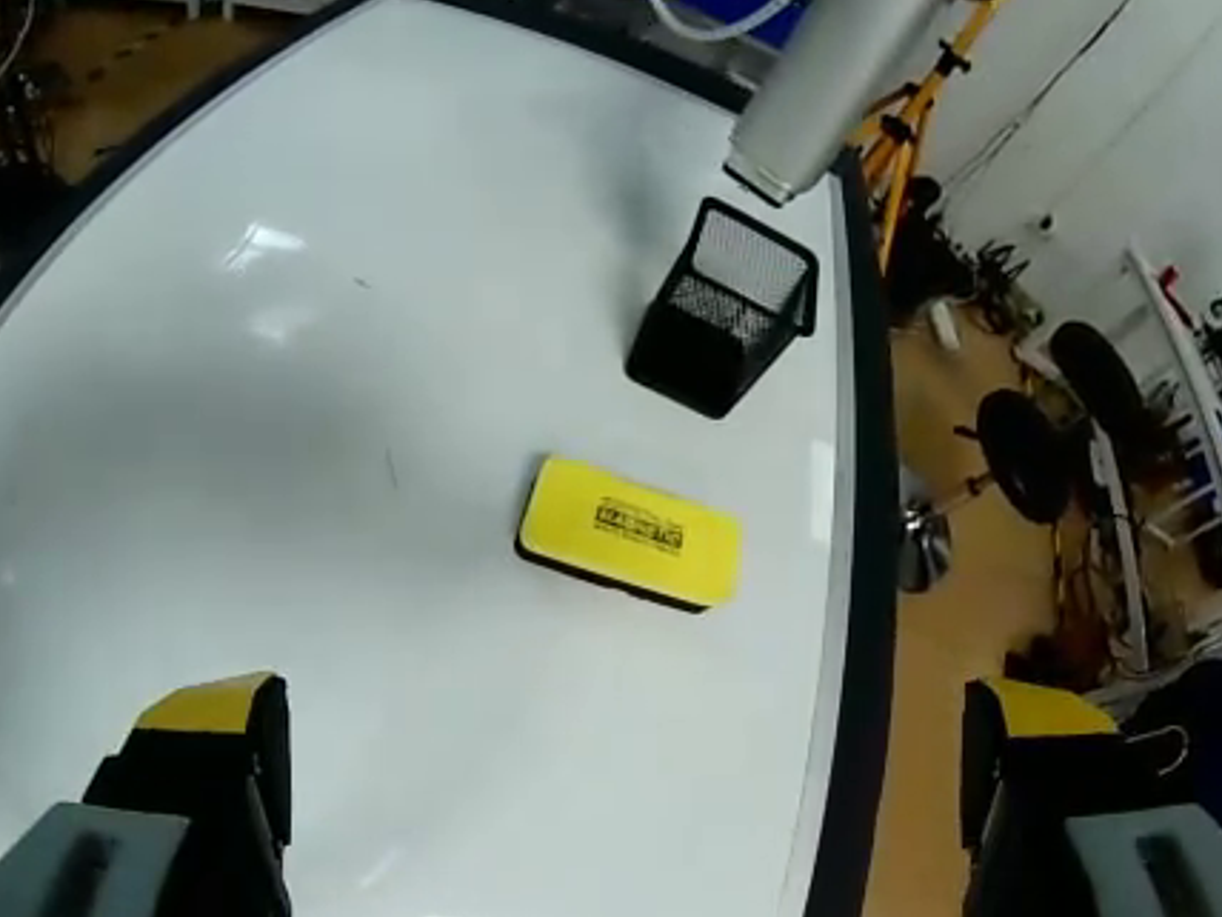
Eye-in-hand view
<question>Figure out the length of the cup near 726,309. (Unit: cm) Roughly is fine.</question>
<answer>12</answer>
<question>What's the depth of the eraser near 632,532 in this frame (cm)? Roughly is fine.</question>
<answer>29</answer>
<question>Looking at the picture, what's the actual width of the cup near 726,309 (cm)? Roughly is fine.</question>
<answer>7</answer>
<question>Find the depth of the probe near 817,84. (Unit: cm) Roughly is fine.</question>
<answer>22</answer>
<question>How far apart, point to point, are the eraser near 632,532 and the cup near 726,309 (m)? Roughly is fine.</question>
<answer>0.12</answer>
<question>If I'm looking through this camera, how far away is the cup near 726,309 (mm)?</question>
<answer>305</answer>
